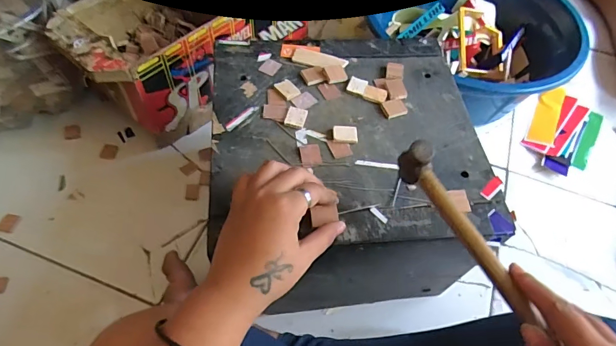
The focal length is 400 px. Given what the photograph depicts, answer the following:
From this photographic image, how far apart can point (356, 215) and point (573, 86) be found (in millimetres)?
685

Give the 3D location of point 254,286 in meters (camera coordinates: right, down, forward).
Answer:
(-0.038, 0.079, 0.282)

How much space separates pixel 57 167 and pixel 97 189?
0.08 m

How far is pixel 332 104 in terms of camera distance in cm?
44.0

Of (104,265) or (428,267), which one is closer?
(428,267)

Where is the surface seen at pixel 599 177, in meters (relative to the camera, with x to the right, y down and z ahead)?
(0.478, 0.007, 0.661)

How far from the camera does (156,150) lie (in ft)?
2.12

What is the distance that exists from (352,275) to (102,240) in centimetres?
34.9

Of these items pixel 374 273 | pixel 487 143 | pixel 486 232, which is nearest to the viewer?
pixel 486 232

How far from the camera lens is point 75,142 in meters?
0.64

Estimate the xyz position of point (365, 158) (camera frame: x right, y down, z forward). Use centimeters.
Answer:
(5.8, -1.4, 40.3)

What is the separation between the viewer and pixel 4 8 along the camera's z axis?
526mm

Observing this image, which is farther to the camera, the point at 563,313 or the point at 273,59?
the point at 273,59

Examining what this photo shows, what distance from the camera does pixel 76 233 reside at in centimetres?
55.3

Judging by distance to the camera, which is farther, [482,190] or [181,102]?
[181,102]

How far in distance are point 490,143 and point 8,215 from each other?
746mm

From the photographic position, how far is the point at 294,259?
301mm

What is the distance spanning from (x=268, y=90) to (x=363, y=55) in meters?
0.13

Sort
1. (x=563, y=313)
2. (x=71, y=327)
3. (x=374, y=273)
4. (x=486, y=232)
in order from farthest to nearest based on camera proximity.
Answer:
(x=71, y=327), (x=374, y=273), (x=486, y=232), (x=563, y=313)

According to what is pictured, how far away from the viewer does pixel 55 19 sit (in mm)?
538

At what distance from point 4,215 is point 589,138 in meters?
0.94

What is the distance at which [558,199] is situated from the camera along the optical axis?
637 millimetres

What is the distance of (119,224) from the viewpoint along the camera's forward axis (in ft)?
1.86
